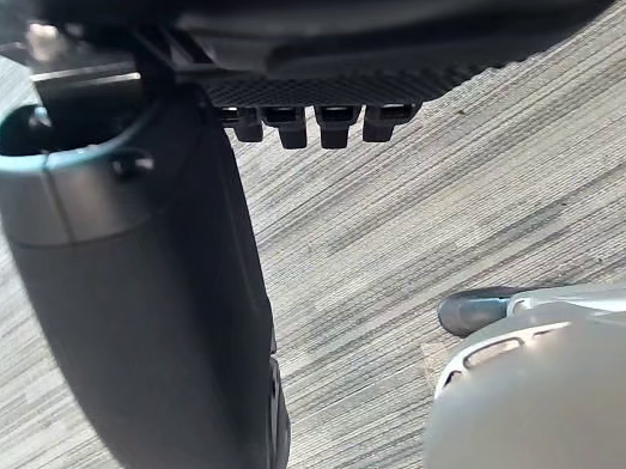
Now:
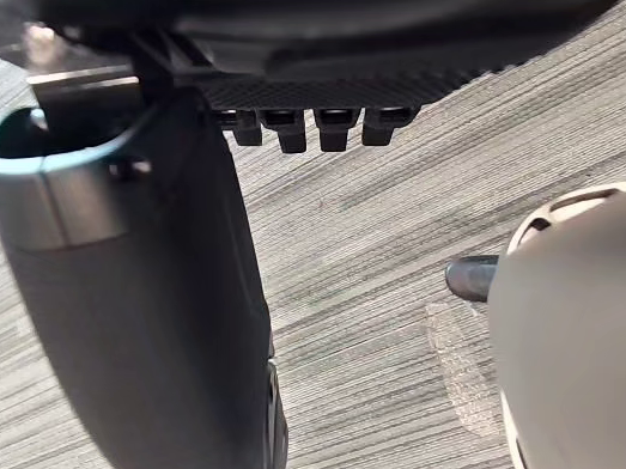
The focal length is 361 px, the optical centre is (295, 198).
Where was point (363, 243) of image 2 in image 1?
[353, 286]
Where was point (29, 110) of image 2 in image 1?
on the gripper
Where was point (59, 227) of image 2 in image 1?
on the gripper
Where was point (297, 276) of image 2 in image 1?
[292, 325]
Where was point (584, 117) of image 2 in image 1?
[553, 149]
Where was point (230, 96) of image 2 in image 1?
on the gripper
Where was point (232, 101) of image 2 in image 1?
on the gripper
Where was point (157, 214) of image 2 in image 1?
on the gripper
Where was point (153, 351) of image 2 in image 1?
on the gripper
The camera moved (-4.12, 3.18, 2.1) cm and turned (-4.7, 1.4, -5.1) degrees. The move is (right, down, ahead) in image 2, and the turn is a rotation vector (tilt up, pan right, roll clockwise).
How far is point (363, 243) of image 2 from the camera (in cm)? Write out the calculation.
Match in image 1: (353, 286)
Lens distortion: small
Corrected for the turn = (353, 286) rotated by (4.7, -1.4, 5.1) degrees = (337, 259)
Shift in x = 337 - 363 = -26 px
Pixels from centre = 337 - 295 = 42 px
Depth = (focal length * move right - pixels from centre * move ahead) / shift = (361 * (-4.12) - 42 * 2.1) / (-26) = (-1487.32 - 88.2) / (-26) = -1575.52 / (-26) = 60.6 cm
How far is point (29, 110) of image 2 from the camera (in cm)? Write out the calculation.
Match in image 1: it moves with the camera, so can't triangulate
Depth ~ 5.2 cm
